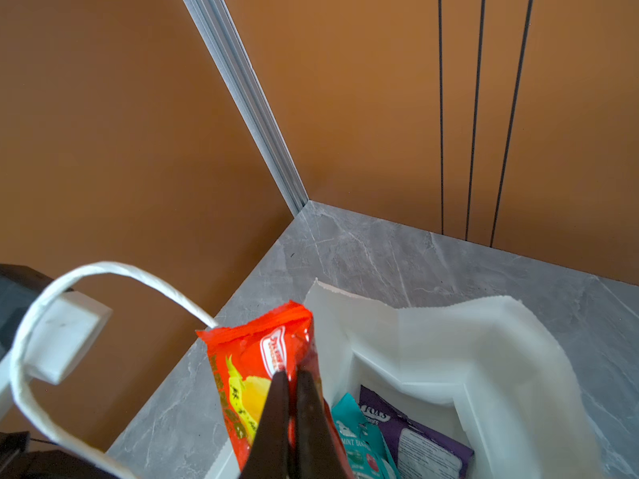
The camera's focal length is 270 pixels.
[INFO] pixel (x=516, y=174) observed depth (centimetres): 36.4
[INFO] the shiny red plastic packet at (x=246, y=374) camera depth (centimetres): 10.5
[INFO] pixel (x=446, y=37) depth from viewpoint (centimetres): 29.6
